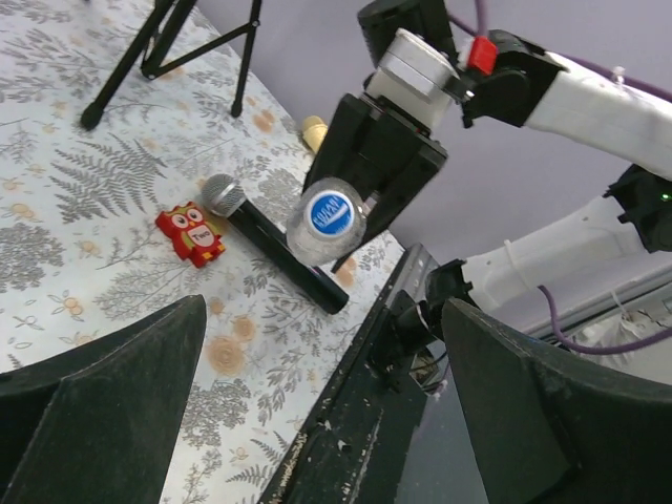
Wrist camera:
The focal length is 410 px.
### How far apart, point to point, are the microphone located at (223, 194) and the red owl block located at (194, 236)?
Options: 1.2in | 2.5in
2.5in

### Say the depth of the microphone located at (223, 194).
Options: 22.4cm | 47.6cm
47.6cm

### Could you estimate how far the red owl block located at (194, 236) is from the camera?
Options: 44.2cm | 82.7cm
44.2cm

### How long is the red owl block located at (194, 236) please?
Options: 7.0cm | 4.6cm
7.0cm

